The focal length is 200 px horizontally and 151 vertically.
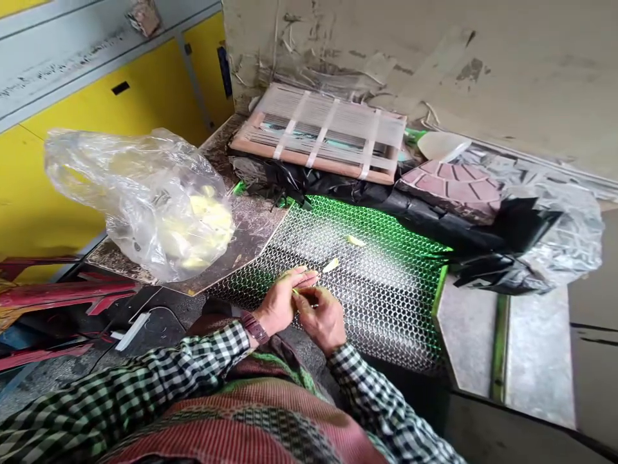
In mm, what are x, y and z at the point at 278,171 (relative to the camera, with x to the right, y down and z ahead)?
(-59, -152, 383)

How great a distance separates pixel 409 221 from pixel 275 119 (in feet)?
1.271

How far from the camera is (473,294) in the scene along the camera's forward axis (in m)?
0.523

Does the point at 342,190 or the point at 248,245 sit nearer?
the point at 342,190

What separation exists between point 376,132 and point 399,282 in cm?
44.1

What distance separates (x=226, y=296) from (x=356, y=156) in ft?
1.540

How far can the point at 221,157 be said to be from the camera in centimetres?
50.5

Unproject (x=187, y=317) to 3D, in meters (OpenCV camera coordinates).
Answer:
(-0.689, 0.636, 1.053)

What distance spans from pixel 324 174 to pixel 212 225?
0.848 feet

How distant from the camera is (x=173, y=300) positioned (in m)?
1.084

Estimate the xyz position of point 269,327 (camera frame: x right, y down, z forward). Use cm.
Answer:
(-6.1, 19.2, 29.8)

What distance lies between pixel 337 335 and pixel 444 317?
296mm

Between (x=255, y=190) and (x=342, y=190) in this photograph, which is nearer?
(x=342, y=190)

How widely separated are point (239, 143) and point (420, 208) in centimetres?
36.4

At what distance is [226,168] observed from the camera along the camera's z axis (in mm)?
485

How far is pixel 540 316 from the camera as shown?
1.740ft

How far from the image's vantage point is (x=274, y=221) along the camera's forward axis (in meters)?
0.483

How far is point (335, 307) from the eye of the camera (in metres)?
0.349

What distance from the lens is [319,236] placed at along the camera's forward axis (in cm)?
52.3

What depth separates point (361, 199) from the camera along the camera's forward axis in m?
0.395
